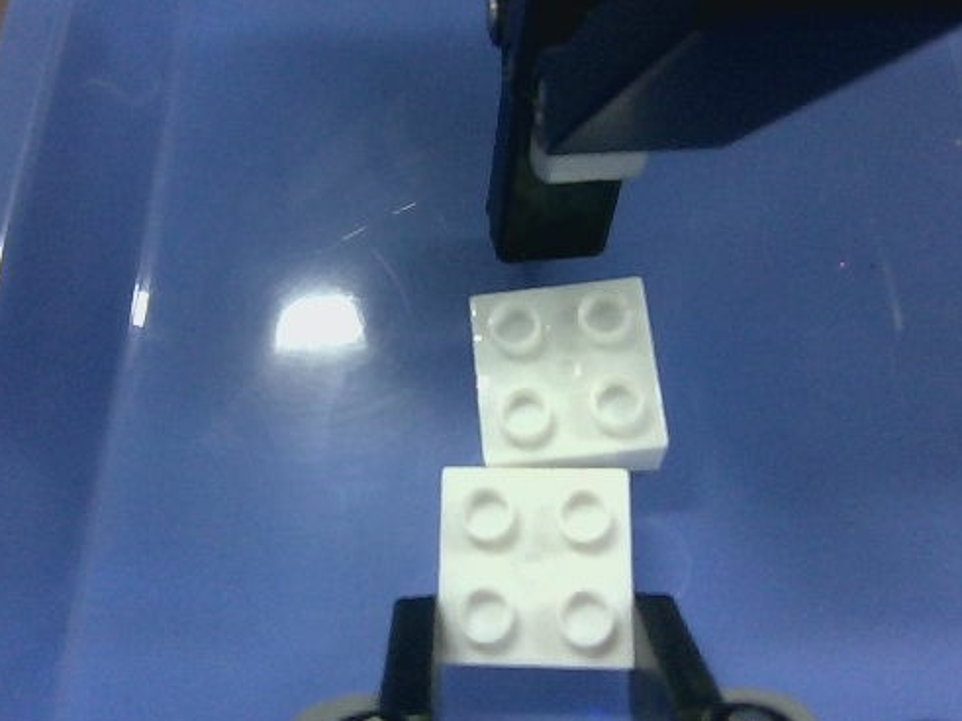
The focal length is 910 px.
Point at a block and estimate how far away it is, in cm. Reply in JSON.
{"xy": [533, 590], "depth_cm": 14.5}
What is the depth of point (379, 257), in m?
0.192
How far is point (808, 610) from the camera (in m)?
0.158
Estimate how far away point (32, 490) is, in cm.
16.9
